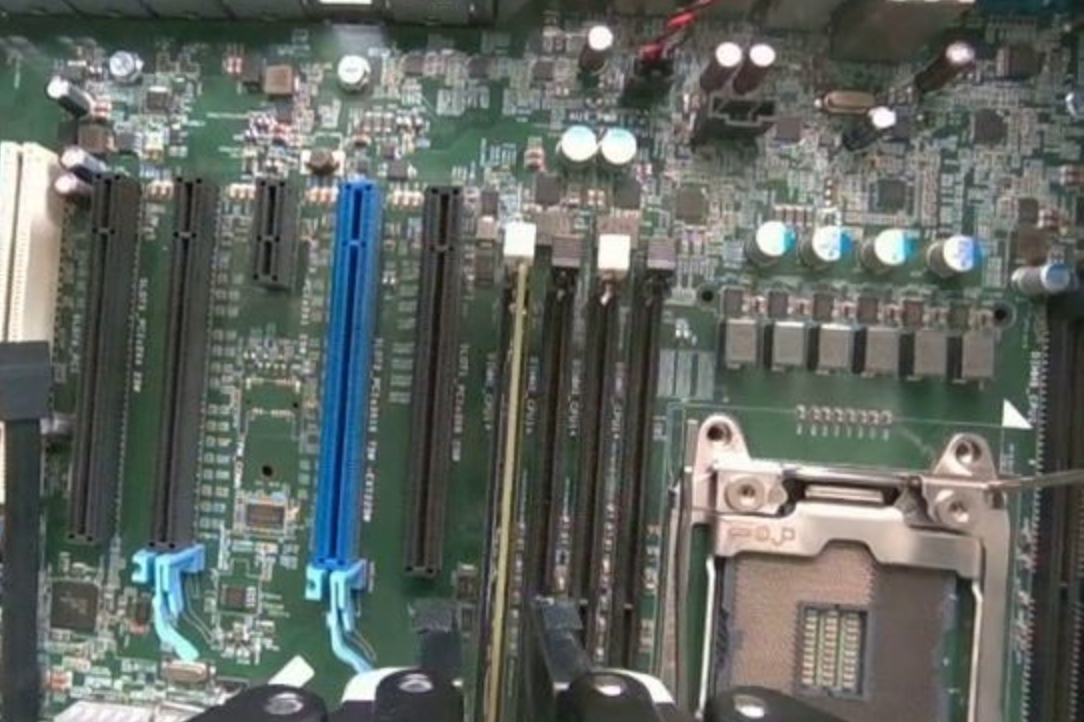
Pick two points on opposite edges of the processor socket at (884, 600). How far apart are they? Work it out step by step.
Real size ≈ 7.5 cm
Endpoints: (669, 584), (1006, 610)
Size in the image = sqrt((1006 - 669)^2 + (610 - 584)^2) = 338 px
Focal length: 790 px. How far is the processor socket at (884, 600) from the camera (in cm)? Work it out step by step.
Depth = focal length * real size / size in the image = 790 * 7.5 / 338 = 17.5 cm
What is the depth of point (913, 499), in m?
0.18
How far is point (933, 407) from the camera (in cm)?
18.0
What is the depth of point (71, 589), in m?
0.20
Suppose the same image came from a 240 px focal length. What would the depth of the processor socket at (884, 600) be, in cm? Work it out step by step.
Depth = focal length * real size / size in the image = 240 * 7.5 / 338 = 5.3 cm
